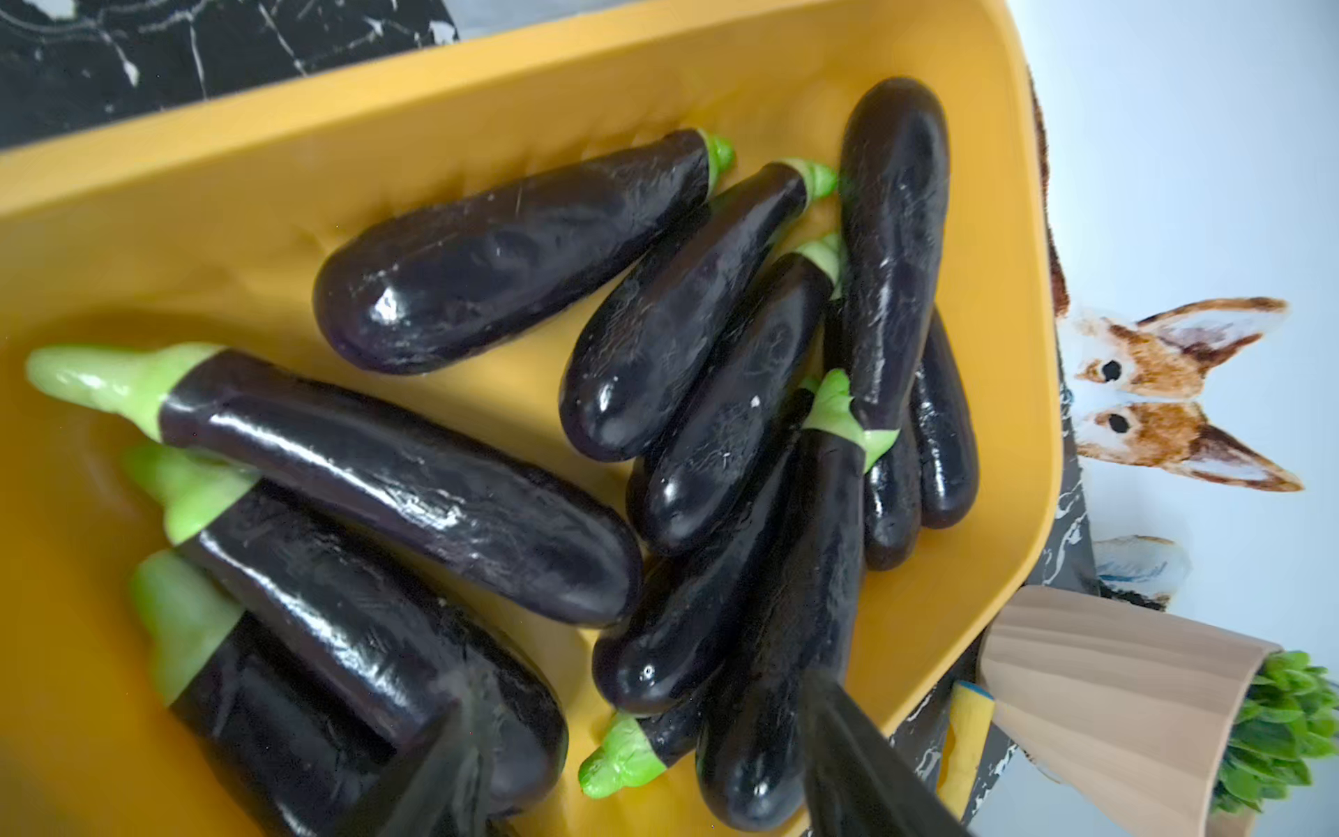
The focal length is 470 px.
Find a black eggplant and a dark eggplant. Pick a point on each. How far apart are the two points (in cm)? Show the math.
Black eggplant: pixel (657, 655), depth ≈ 15.4 cm
Dark eggplant: pixel (653, 329), depth ≈ 15.2 cm
Difference across the image ≈ 9.9 cm
Depth difference = 15.4 - 15.2 = 0.2 cm
Total distance = √(difference across the image² + depth difference²) = √(9.9² + 0.2²) = 9.9 cm
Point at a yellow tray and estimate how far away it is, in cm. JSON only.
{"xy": [174, 222], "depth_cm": 9.3}
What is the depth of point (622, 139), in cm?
16.2
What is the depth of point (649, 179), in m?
0.156
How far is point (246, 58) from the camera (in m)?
0.135
